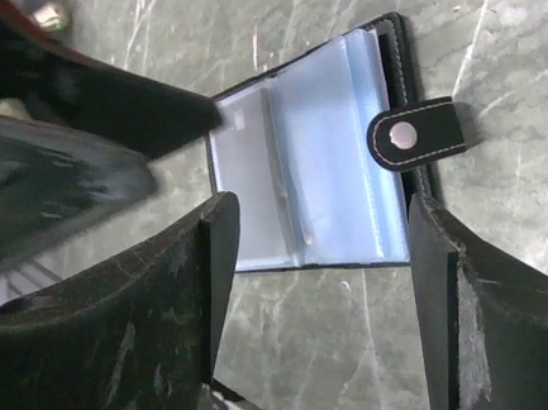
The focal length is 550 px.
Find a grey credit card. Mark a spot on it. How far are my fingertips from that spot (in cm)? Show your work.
Where the fingertips would meet: pixel (322, 210), depth ~ 14.9 cm
Grey credit card: pixel (246, 162), depth ~ 29.6 cm
Forward = object depth - fingertip depth = 29.6 - 14.9 = 14.7 cm
Right of the fingertips ~ -4.7 cm
Down from the fingertips ~ -0.7 cm
Distance = sqrt(forward**2 + right**2 + down**2) = sqrt(14.7**2 + (-4.7)**2 + (-0.7)**2) = 15.4 cm
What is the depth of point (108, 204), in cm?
15.2
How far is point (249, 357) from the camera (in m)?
0.320
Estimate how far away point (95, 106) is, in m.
0.225
